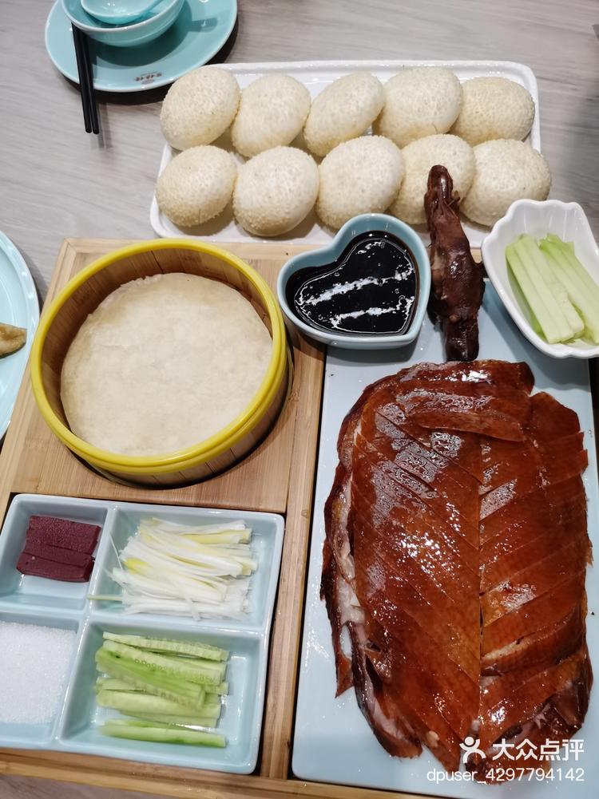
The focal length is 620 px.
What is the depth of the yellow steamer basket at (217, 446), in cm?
45.0
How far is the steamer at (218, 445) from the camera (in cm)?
45.0
